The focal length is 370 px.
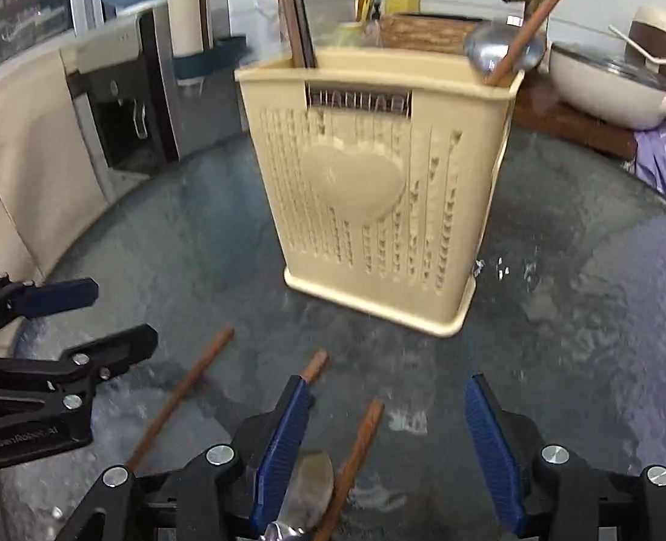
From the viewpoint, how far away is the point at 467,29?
21.85 inches

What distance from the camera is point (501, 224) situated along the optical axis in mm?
315

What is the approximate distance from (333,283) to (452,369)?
0.323 ft

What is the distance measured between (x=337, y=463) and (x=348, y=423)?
25mm

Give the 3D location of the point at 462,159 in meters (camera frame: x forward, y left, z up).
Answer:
(0.148, -0.054, 0.048)

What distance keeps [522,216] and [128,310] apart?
0.365 m

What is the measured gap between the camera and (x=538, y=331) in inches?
8.78

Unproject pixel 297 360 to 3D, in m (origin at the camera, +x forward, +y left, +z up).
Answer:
(0.228, 0.023, -0.056)

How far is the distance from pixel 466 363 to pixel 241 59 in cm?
84.4

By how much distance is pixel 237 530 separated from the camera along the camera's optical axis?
6.3 cm

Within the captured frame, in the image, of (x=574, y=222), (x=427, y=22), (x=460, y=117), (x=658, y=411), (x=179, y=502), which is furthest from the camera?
(x=427, y=22)

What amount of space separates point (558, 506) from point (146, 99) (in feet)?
2.983

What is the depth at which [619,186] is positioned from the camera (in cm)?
36.3

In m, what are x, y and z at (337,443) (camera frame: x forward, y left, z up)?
(0.185, -0.001, -0.092)

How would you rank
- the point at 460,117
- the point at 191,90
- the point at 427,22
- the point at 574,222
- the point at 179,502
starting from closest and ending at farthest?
the point at 179,502 → the point at 460,117 → the point at 574,222 → the point at 427,22 → the point at 191,90

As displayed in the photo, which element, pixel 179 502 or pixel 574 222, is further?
pixel 574 222

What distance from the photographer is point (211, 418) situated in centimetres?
20.1

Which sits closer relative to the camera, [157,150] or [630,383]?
[630,383]

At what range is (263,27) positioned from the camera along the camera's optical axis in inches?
29.98

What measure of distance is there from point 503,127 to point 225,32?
93.2cm

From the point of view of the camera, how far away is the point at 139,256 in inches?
12.97

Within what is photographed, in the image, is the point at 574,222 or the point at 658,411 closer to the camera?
the point at 658,411

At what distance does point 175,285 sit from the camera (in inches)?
11.54
